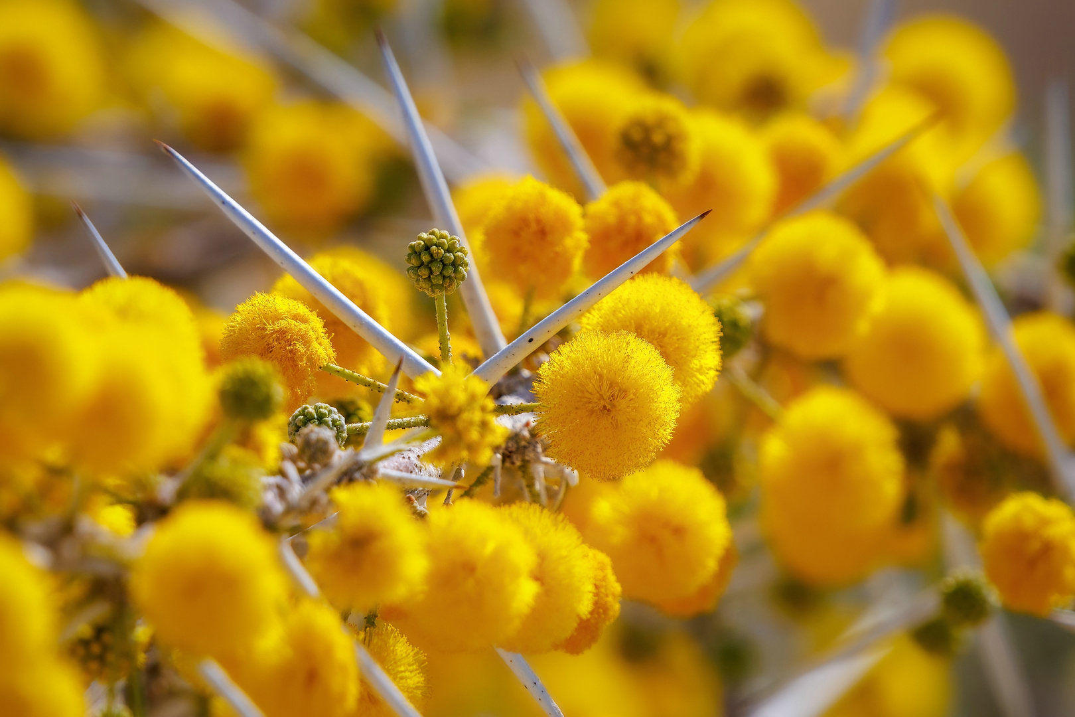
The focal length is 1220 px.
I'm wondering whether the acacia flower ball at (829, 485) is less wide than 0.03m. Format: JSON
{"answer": true}
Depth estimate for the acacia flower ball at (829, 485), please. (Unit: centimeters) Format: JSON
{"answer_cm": 10.2}
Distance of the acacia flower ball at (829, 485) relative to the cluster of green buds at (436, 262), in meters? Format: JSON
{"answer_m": 0.041}
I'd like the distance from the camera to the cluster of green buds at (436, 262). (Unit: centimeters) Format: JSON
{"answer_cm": 8.3}
